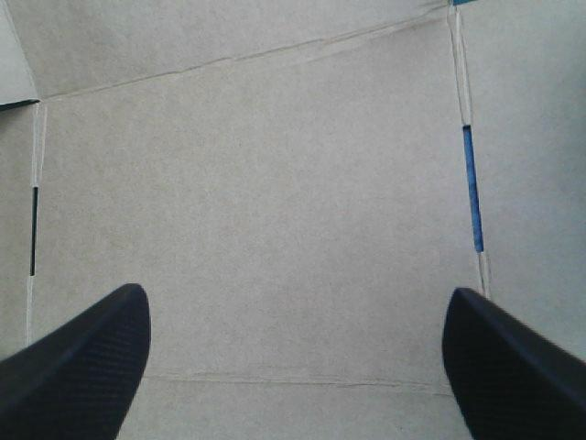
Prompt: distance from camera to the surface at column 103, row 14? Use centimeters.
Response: The surface at column 103, row 14 is at a depth of 30.1 centimeters.

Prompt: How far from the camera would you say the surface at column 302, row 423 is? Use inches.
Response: The distance between the lens and the surface at column 302, row 423 is 9.1 inches.

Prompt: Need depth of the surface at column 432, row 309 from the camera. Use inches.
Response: The distance from the camera to the surface at column 432, row 309 is 8.5 inches.

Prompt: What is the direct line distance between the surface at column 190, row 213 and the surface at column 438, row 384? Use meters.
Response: The surface at column 438, row 384 lies at a distance from the surface at column 190, row 213 of about 0.159 meters.

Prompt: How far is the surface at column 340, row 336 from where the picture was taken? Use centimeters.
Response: From the lens, the surface at column 340, row 336 is about 22.9 centimeters away.

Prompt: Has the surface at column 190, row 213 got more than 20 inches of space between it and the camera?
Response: Nope

